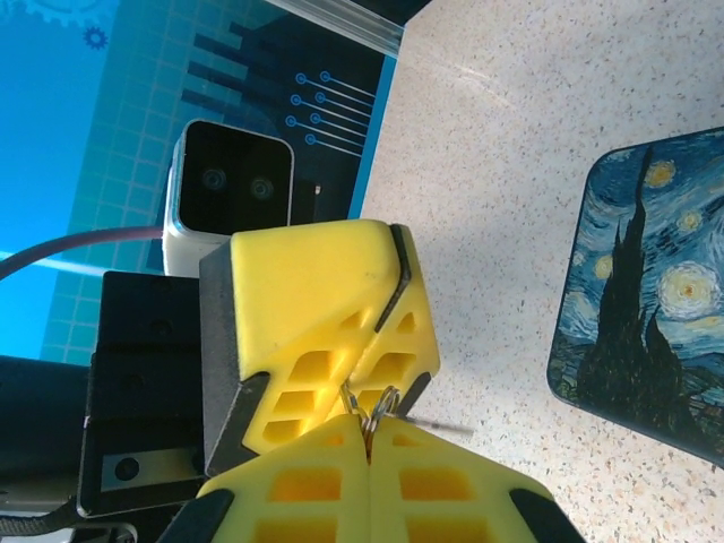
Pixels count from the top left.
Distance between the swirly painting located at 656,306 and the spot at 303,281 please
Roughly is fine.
~17 cm.
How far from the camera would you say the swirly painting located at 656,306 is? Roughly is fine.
~19 cm.
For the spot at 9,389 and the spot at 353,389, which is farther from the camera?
The spot at 9,389.
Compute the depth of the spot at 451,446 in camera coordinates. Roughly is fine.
~8 cm.
